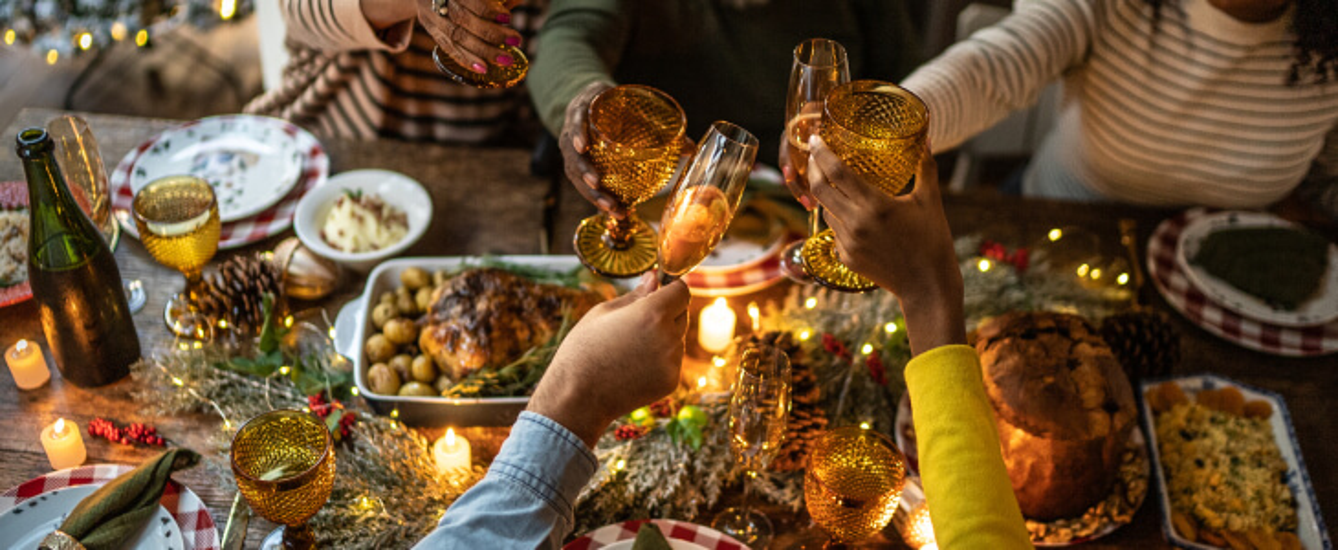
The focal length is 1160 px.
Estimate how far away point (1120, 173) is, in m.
1.623
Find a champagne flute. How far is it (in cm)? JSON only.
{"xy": [807, 121], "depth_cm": 107.8}
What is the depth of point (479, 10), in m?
1.094
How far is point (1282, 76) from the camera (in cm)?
146.3
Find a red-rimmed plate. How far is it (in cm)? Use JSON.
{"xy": [242, 226], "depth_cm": 141.2}
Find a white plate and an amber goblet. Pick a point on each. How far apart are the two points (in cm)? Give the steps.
White plate: pixel (228, 162), depth ≈ 151.5 cm
Amber goblet: pixel (871, 154), depth ≈ 96.9 cm
Difference across the image ≈ 75.0 cm
Depth difference = 151.5 − 96.9 = 54.6 cm
Straight-line distance = √(difference across the image² + depth difference²) = √(75.0² + 54.6²) = 92.8 cm
